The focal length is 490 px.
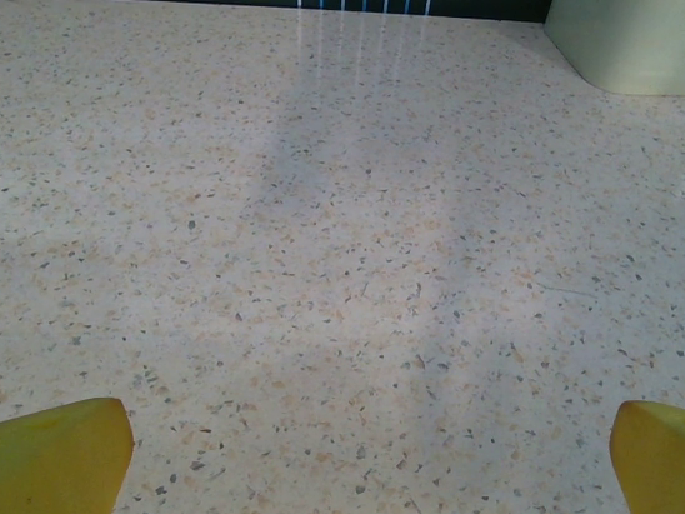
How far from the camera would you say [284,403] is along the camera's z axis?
175mm

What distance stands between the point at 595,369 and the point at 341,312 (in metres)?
0.104

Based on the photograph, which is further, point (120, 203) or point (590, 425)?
point (120, 203)

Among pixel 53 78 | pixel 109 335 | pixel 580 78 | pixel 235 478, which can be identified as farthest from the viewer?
pixel 580 78

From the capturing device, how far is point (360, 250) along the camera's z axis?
0.224m

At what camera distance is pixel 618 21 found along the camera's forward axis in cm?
31.3

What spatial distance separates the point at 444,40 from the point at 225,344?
30.1 cm

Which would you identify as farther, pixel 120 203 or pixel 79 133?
pixel 79 133

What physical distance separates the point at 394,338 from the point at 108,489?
0.123m

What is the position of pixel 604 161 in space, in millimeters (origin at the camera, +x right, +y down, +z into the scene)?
(156, -57, 281)

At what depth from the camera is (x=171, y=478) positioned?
0.156 meters

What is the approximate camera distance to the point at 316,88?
314mm

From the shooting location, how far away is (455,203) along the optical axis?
24.9 cm

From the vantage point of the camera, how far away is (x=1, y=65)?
308 millimetres

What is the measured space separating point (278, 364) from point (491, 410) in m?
0.081

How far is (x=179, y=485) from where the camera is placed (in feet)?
0.508

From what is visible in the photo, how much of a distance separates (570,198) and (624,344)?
91mm

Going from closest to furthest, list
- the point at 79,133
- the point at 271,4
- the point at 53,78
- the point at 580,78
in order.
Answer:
the point at 79,133, the point at 53,78, the point at 580,78, the point at 271,4

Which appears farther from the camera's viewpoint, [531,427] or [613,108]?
[613,108]

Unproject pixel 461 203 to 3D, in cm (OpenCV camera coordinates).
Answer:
(6.2, -2.8, 24.9)

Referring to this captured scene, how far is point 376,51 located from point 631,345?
26.2 centimetres

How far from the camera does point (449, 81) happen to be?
0.332 metres

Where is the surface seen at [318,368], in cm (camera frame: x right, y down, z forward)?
(-0.9, 4.2, 18.4)
